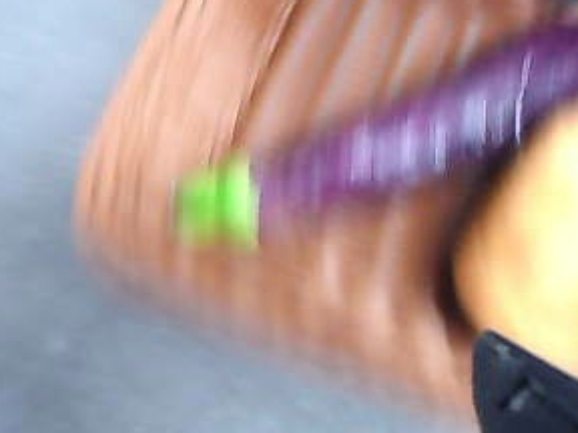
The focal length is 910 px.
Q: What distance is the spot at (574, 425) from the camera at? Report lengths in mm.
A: about 93 millimeters
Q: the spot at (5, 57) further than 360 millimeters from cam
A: yep
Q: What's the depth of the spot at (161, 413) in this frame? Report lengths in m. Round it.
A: about 0.44 meters
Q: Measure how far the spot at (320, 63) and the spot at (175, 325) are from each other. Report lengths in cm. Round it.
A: about 15 centimeters
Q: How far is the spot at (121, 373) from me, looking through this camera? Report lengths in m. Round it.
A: about 0.45 meters
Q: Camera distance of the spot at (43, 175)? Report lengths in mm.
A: about 506 millimeters
